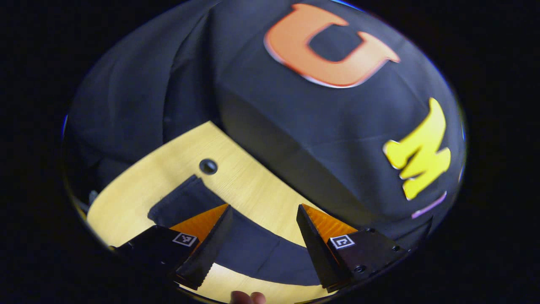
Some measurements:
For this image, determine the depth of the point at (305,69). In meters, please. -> 0.253
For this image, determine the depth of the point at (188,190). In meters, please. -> 0.278
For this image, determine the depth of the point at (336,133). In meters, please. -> 0.315
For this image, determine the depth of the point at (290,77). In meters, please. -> 0.275
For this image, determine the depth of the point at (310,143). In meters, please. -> 0.355
